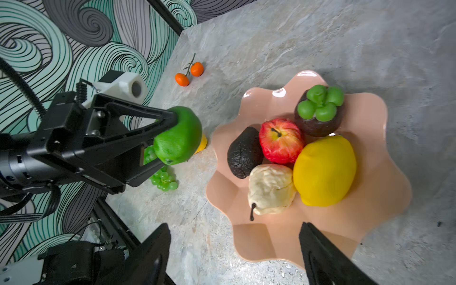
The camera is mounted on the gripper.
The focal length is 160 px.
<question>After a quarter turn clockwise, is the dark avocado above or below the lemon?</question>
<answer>Above.</answer>
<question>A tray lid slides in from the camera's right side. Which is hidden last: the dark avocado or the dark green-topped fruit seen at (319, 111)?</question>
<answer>The dark avocado.</answer>
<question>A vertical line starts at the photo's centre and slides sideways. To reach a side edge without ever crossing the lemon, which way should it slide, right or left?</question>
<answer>Left.</answer>
